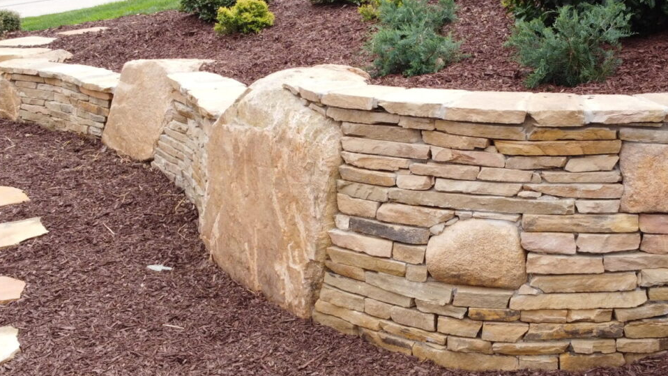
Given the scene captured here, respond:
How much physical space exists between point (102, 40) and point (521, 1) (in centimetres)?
427

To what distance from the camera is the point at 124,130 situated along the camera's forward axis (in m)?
5.68

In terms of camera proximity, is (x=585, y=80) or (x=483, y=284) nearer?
(x=483, y=284)

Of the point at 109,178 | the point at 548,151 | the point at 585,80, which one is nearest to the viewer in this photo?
the point at 548,151

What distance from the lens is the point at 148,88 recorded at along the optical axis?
18.0ft

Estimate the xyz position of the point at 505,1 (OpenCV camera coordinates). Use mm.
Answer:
(1079, -1170, 5375)

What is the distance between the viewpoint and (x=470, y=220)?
3.08m

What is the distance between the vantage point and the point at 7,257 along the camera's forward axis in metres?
4.31

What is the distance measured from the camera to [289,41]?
636 centimetres

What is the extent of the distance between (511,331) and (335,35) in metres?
3.57

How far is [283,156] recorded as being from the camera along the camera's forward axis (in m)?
3.53

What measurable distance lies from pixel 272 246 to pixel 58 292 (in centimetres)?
101

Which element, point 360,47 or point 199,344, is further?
point 360,47

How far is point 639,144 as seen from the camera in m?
2.92

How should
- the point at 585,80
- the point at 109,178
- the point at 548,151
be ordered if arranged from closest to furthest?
the point at 548,151
the point at 585,80
the point at 109,178

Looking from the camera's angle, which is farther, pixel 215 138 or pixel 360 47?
pixel 360 47

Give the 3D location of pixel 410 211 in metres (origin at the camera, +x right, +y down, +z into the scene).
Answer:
(0.28, 0.09, 3.18)

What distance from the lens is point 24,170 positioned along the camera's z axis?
5593mm

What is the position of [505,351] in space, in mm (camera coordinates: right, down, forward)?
(633, 605, 3134)

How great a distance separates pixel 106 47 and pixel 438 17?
10.8 ft

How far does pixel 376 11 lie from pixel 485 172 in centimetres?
307

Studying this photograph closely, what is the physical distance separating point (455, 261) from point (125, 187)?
2.68 metres

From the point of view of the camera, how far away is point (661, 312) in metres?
3.04
